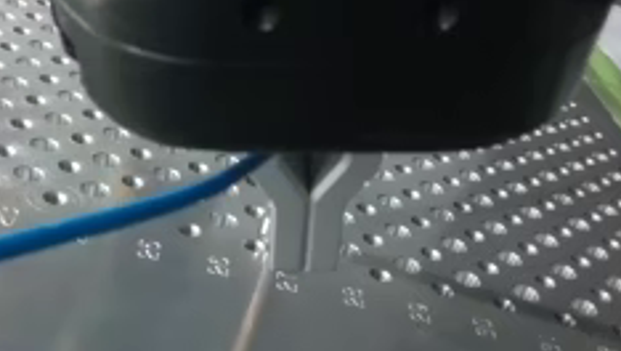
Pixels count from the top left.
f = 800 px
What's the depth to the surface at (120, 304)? 0.196m.
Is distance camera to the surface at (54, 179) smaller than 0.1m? No.
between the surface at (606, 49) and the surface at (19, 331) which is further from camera The surface at (606, 49).
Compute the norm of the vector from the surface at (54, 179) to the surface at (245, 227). 0.059m.
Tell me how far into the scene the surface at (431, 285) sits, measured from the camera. 0.251m.
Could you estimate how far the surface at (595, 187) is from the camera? 0.365m.
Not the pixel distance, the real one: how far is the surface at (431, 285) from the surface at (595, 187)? 0.147m.
